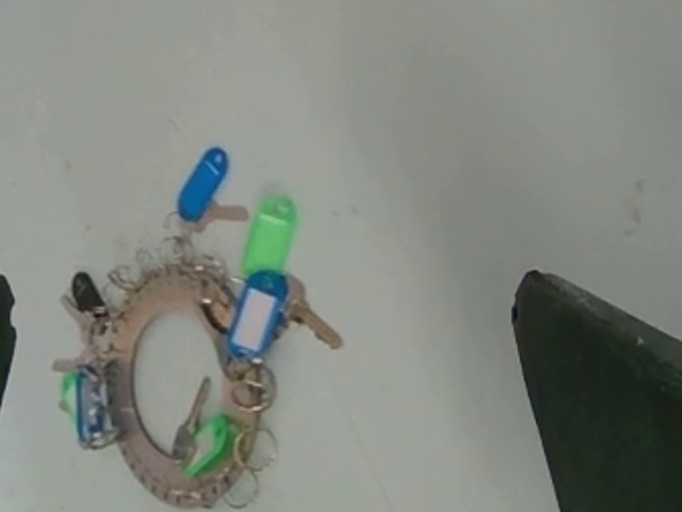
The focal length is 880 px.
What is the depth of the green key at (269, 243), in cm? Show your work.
Real size: about 4.0 cm
Opposite edges: (263, 269), (281, 196)
Apparent size = sqrt((281 - 263)^2 + (269 - 196)^2) = 75 px
Distance from the camera = focal length * real size / apparent size = 880 * 4.0 / 75 = 46.9 cm
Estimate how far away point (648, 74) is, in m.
0.342
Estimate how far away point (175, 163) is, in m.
0.535
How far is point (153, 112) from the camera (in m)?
0.554
